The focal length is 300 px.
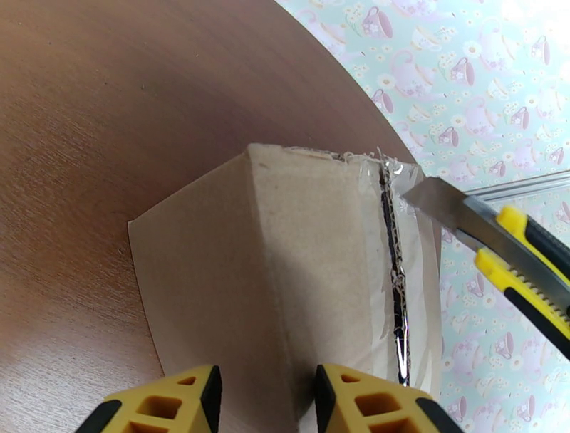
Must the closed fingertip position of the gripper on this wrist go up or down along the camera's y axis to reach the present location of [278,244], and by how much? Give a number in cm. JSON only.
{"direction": "up", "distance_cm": 4.3}

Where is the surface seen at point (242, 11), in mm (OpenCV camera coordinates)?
(-37, -281, 319)

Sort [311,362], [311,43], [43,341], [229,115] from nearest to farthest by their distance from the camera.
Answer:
[311,362]
[43,341]
[229,115]
[311,43]

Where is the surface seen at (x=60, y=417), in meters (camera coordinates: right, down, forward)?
(-0.155, 0.142, 0.137)

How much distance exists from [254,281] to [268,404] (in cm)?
4.4

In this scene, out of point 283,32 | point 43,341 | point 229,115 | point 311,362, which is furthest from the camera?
point 283,32

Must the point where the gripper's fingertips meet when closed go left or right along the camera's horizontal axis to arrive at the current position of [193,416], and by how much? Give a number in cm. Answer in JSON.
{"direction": "left", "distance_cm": 2.0}

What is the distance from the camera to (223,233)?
3.79 inches

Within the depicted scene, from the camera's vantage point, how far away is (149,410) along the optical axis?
0.206ft

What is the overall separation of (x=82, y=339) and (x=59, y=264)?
0.180ft

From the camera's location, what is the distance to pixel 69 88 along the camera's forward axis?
0.583 feet

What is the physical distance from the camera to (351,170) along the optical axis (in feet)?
0.35

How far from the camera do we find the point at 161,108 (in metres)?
0.23

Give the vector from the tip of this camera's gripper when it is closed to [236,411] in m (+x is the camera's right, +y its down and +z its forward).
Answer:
(-0.017, 0.028, 0.014)

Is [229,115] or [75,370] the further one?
[229,115]

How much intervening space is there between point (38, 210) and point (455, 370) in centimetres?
82.4

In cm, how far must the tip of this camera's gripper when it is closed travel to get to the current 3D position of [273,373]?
0.6

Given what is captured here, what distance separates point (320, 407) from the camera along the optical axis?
0.08 meters

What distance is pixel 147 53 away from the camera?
0.746 ft

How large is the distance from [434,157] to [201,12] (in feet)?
2.04

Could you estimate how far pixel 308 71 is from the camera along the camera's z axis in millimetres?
389

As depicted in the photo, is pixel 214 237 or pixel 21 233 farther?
pixel 21 233

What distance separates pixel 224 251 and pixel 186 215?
0.097 ft

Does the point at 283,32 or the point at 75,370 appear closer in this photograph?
the point at 75,370

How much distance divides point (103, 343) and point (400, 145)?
2.002 ft

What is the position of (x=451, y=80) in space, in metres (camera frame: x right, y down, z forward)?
(0.349, -0.277, 0.444)

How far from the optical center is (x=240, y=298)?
93 mm
